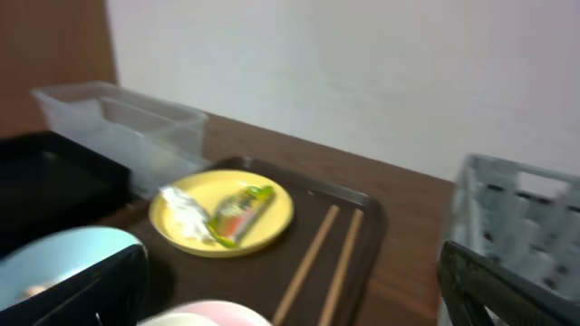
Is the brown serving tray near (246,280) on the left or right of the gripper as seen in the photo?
Left.

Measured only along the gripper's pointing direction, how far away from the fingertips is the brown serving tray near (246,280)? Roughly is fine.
About 161mm.

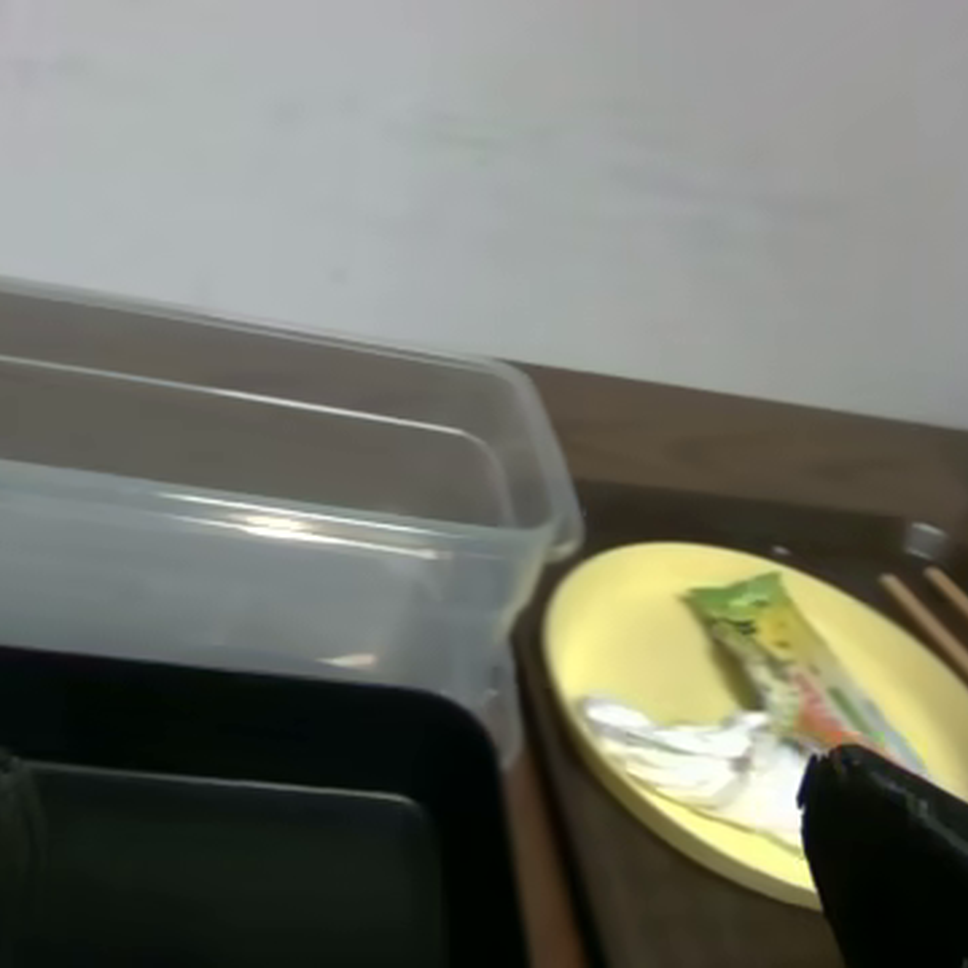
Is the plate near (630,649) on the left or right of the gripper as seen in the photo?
Right.

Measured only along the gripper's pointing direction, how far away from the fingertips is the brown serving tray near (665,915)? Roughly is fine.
About 114mm.

